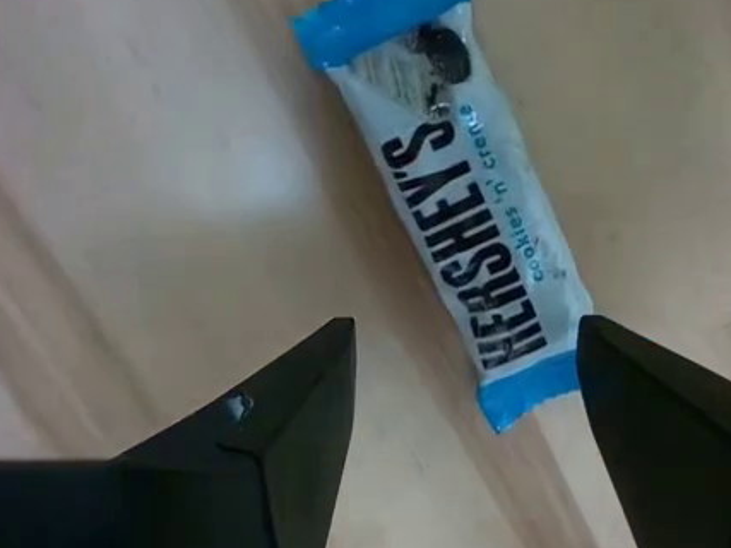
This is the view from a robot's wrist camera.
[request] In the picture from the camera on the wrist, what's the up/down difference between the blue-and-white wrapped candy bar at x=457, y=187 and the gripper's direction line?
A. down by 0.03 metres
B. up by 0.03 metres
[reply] B. up by 0.03 metres
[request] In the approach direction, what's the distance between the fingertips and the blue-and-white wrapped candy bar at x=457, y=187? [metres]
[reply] 0.01 metres
